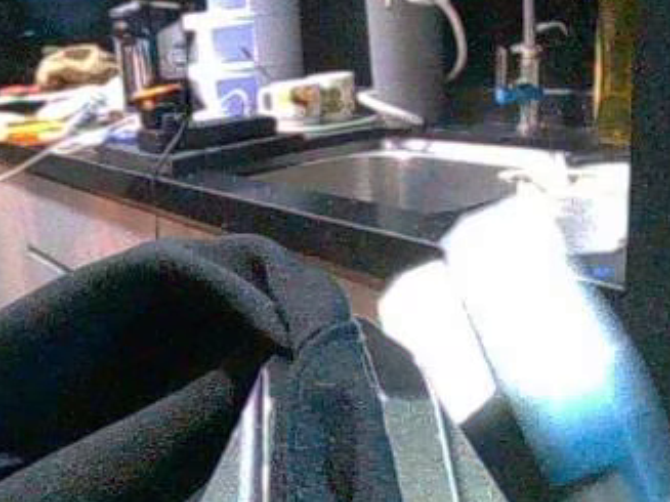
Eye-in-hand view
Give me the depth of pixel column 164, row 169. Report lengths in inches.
41.4
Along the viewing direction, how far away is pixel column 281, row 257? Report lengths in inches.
4.8
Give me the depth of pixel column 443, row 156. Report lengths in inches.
48.9
